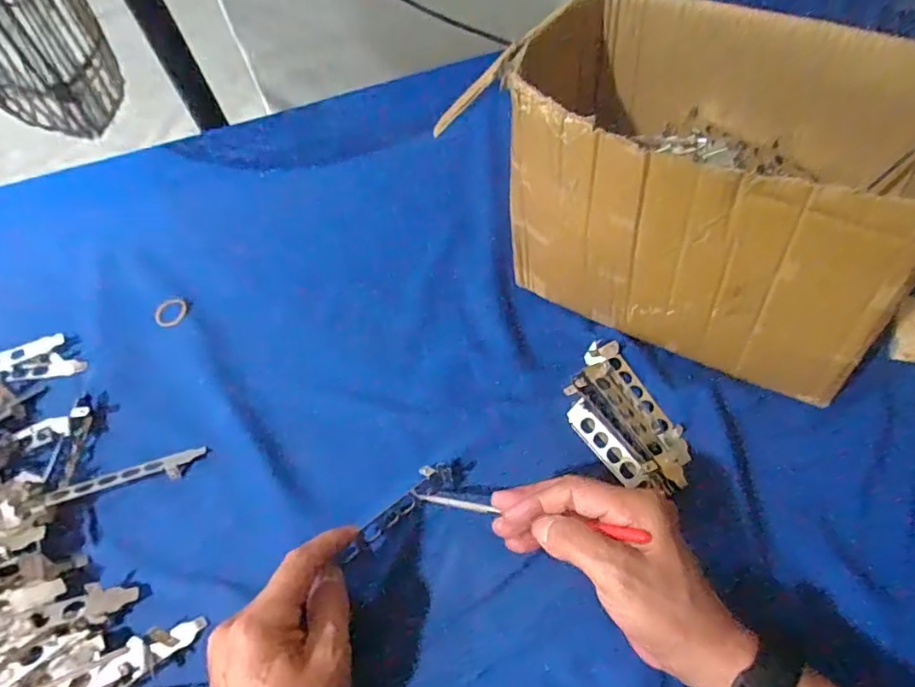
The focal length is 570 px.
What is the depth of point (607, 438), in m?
0.43
